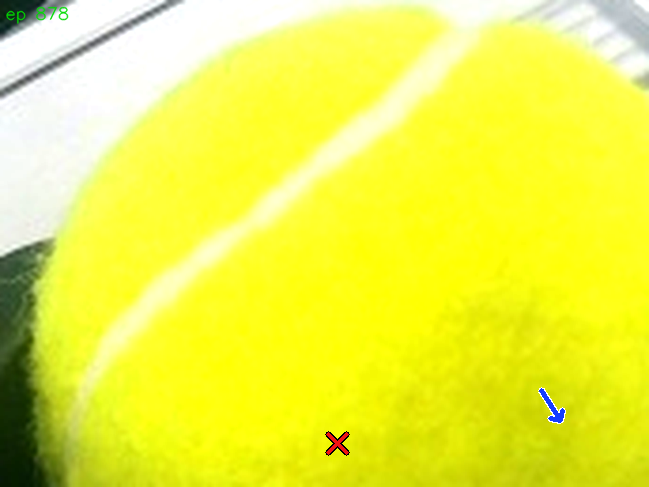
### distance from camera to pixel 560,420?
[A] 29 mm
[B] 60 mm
[B] 60 mm

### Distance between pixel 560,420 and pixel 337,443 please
17 mm

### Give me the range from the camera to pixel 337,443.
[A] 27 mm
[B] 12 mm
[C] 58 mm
[C] 58 mm

